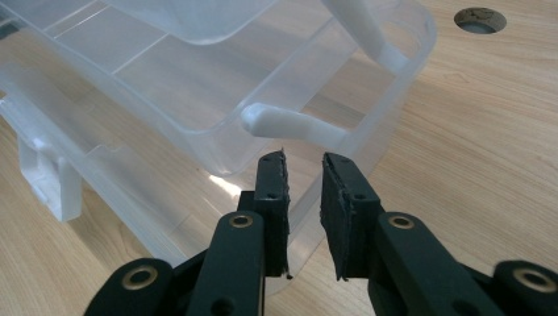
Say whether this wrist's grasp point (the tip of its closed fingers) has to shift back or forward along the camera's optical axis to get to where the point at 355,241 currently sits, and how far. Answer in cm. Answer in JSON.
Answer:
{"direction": "back", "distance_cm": 3.7}

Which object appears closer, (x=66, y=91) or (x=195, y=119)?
(x=195, y=119)

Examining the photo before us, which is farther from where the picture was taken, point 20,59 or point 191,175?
point 20,59

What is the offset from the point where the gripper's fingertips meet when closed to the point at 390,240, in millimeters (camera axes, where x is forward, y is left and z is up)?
(-49, -16, -12)

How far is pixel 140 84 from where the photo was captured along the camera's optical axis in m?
0.312

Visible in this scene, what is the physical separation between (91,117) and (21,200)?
0.323 ft

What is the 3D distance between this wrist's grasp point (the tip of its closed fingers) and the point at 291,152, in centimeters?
13.2

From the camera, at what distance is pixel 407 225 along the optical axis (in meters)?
0.068

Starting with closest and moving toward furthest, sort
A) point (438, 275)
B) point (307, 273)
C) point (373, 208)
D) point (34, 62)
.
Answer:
point (438, 275) < point (373, 208) < point (307, 273) < point (34, 62)

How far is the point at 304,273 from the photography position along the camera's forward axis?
189mm

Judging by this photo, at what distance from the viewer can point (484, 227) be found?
0.627 ft

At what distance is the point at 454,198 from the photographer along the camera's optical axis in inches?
8.06

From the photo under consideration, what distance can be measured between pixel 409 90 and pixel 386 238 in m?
0.239

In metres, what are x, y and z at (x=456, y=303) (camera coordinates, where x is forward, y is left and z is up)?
(0.047, -0.029, -0.024)

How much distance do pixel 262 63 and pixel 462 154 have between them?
207 millimetres

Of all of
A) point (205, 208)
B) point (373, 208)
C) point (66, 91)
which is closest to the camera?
point (373, 208)

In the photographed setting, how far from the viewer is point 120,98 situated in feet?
0.949

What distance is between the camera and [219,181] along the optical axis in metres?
0.237

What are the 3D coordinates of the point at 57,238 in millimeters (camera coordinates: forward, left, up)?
(224, 175, -64)

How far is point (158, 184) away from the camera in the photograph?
24.2 centimetres

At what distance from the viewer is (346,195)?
7.7cm

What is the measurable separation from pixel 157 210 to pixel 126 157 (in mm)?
69

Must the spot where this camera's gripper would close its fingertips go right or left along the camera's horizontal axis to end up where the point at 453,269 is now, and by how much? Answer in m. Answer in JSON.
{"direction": "right", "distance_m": 0.024}

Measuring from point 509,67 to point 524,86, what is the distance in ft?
0.084

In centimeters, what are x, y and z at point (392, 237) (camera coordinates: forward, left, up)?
(6.3, -2.5, -1.8)

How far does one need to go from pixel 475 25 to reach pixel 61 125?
17.98 inches

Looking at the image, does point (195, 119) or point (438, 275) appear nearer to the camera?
point (438, 275)
